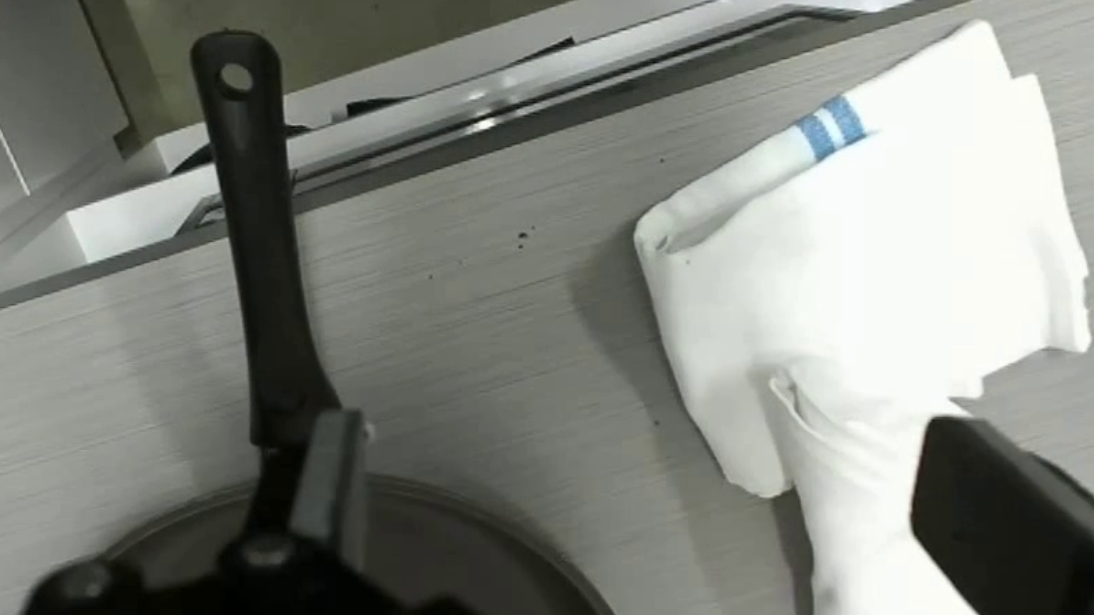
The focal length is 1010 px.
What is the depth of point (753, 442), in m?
0.49
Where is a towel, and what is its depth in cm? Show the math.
Location: (864, 267)
Endpoints: (723, 471), (1084, 290)
Apparent span = √((1084 - 723)² + (471 - 290)²) = 404 px
Actual span ≈ 18.3 cm
Depth = focal length × actual span / apparent span = 1010 × 18.3 / 404 = 45.8 cm
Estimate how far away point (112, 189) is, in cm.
107.9
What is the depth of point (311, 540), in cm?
11.9
